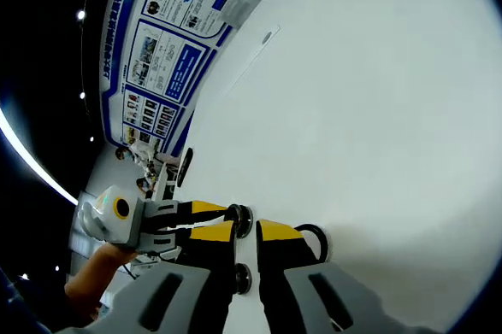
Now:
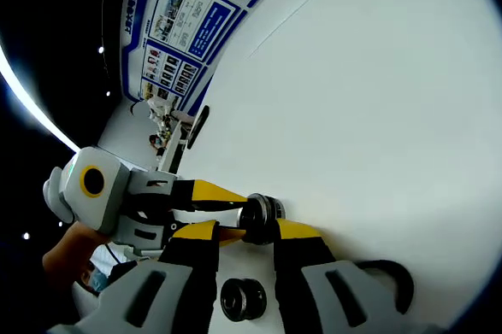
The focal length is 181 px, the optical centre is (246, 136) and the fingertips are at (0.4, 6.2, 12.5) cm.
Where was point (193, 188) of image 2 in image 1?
[192, 206]
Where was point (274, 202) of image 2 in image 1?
[246, 206]
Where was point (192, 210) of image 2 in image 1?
[192, 223]
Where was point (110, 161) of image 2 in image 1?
[132, 195]
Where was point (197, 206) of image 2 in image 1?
[195, 219]
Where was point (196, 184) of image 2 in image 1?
[193, 204]
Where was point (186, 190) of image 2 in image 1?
[187, 209]
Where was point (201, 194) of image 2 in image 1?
[197, 209]
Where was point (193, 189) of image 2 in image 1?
[192, 207]
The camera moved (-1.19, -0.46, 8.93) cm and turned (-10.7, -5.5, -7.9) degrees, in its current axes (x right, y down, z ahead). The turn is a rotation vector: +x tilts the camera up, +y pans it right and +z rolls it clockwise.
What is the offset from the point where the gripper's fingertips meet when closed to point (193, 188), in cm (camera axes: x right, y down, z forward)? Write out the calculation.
Same point in image 1: (192, 206)
Lens distortion: too large to triangulate
Depth ≈ 14.6 cm
Right of the camera ≈ -4.5 cm
Down from the camera ≈ 4.4 cm
Offset = (right, down, depth) − fingertips = (-4.5, 4.4, 14.6) − (0.4, 6.2, 12.5) = (-4.9, -1.8, 2.1) cm
Would the fingertips close on that exact spot? no
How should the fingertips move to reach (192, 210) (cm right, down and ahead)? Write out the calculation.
Same point in image 1: (192, 223)
Lens distortion: too large to triangulate
Depth ≈ 15.3 cm
Right of the camera ≈ -4.9 cm
Down from the camera ≈ 6.9 cm
Offset = (right, down, depth) − fingertips = (-4.9, 6.9, 15.3) − (0.4, 6.2, 12.5) = (-5.3, 0.7, 2.8) cm
Would the fingertips close on that exact spot? no
